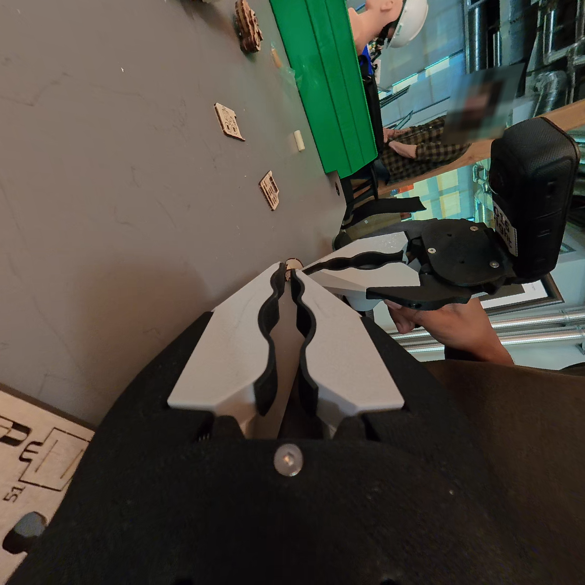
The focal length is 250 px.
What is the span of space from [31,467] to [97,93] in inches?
5.59

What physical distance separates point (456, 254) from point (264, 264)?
0.156 m

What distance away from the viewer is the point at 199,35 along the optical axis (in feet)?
0.616

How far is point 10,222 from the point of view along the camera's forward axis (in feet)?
0.248

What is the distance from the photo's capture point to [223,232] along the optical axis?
168 millimetres

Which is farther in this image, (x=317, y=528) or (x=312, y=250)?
(x=312, y=250)

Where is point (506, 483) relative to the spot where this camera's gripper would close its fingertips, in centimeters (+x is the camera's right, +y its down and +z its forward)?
(14.7, 14.6, 1.6)

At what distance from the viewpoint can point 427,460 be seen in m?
0.054

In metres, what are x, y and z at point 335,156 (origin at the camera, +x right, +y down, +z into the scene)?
(0.082, -0.262, 0.472)

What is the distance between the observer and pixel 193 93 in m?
0.168

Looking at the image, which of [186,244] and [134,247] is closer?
[134,247]

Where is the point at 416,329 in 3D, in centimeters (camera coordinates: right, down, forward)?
(162.9, 49.0, 322.1)

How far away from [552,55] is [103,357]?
4824 millimetres

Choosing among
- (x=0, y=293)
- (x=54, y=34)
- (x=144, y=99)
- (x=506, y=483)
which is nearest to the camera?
(x=0, y=293)

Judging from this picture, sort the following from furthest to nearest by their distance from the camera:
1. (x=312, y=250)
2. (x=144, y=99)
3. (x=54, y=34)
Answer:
(x=312, y=250) → (x=144, y=99) → (x=54, y=34)

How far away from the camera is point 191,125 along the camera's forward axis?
0.525ft

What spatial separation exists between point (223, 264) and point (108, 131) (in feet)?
0.272

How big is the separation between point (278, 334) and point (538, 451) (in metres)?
0.212

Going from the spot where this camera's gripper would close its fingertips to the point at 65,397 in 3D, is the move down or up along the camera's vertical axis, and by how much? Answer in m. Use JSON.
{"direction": "down", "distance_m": 0.048}

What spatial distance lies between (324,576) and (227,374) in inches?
1.83

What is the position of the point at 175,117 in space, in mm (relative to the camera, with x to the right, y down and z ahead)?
(-70, -105, 147)

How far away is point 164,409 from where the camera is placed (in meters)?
0.063

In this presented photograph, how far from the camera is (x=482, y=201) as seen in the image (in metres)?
4.687

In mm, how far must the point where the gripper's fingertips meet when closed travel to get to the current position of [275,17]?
472

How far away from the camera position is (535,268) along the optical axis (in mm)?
176

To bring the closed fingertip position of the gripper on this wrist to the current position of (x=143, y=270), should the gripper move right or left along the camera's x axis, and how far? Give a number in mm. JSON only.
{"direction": "left", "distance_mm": 67}

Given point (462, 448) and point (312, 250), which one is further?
point (312, 250)
